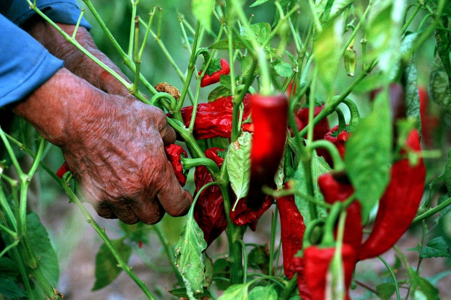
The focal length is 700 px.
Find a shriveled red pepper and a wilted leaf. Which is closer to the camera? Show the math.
Shriveled red pepper: pixel (397, 202), depth ≈ 57.1 cm
Wilted leaf: pixel (240, 164), depth ≈ 69.0 cm
Depths: 57.1 < 69.0
Closer: shriveled red pepper
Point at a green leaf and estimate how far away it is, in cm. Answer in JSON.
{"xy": [370, 155], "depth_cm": 49.9}
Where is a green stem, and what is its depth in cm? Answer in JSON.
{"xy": [190, 68], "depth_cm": 74.8}
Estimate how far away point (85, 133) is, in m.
0.709
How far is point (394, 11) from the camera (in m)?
0.497
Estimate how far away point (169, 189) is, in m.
0.749
